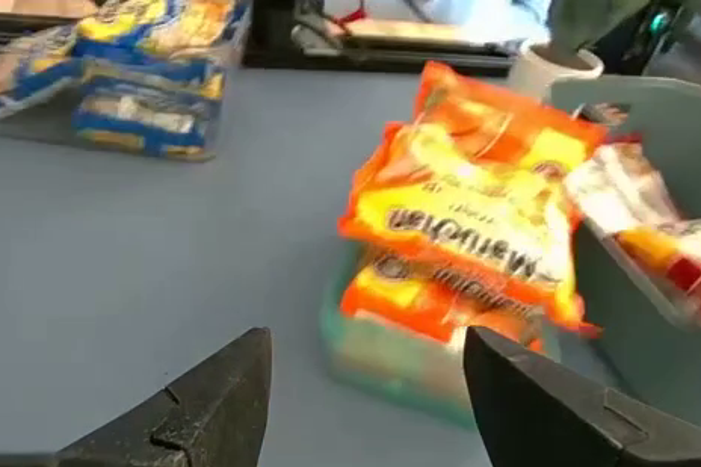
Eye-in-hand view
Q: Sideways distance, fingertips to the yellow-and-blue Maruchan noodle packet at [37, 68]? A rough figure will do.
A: Just about 25 cm left.
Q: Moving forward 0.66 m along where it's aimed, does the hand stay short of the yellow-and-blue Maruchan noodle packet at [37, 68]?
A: no
